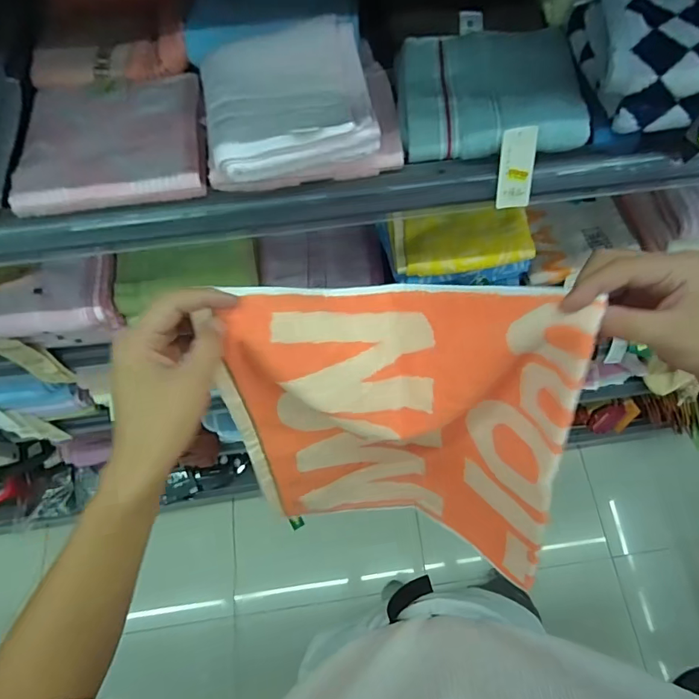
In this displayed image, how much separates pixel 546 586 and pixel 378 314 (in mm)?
1598

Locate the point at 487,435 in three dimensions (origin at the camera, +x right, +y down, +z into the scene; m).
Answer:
(0.139, 0.087, 0.428)

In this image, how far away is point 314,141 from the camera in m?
0.442

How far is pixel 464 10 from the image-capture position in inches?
21.56

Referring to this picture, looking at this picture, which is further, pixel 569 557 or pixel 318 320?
pixel 569 557

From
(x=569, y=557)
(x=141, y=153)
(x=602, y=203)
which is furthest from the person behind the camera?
(x=569, y=557)

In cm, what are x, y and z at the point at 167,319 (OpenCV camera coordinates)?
(-11.9, -1.7, 32.3)

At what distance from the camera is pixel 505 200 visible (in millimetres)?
501

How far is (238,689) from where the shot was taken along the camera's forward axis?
1399 mm

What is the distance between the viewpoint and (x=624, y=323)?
0.896 feet

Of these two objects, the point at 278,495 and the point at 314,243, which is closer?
the point at 278,495

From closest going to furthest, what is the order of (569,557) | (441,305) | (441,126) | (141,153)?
(441,305) → (441,126) → (141,153) → (569,557)

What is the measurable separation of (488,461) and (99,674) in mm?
374

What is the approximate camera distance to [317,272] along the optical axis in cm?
72.8

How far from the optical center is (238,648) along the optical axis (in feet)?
4.812

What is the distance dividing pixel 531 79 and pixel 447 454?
1.340 ft

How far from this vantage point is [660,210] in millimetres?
670

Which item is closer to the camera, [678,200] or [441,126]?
[441,126]

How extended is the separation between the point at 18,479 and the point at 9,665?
4.524ft

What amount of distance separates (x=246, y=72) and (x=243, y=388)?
0.307m

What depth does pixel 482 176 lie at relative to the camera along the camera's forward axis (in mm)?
509

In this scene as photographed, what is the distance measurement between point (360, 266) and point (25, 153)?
405mm

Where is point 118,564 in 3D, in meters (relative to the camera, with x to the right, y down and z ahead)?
(-0.166, 0.159, 0.333)
